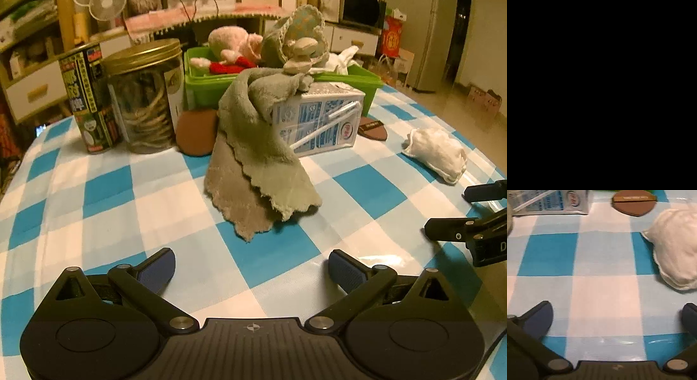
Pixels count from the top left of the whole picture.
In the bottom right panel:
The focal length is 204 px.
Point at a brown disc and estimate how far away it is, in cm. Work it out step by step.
Location: (633, 202)
Endpoints: (611, 198), (654, 206)
Apparent span = √((654 − 611)² + (206 − 198)²) = 44 px
True span ≈ 5.2 cm
Distance from the camera = focal length × true span ÷ apparent span = 204 × 5.2 ÷ 44 = 24.1 cm
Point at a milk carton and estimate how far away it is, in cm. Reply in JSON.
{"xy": [550, 191], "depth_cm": 20.7}
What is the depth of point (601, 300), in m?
0.16
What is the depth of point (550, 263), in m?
0.18
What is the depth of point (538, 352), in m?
0.06
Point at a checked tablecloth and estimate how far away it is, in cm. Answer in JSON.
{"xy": [550, 254], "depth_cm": 18.9}
